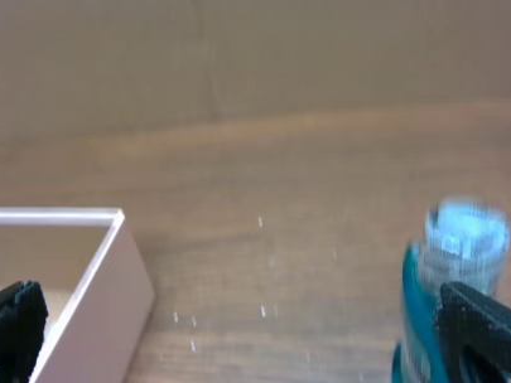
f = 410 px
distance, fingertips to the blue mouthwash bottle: 11.5 cm
